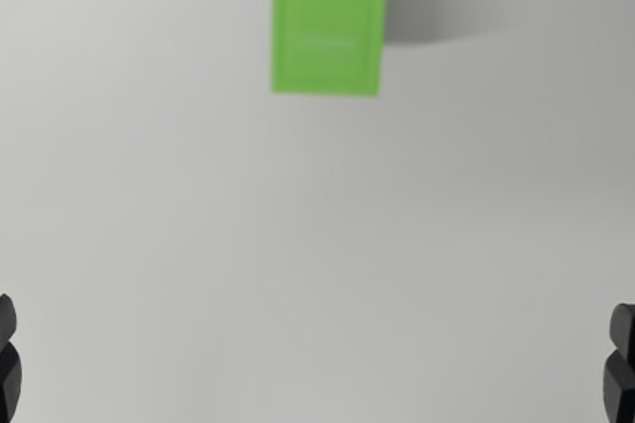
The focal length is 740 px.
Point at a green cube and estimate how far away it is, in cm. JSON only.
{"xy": [327, 14], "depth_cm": 35.2}
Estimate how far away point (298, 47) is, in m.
0.356
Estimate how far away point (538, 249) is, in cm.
49.6
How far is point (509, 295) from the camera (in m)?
0.506
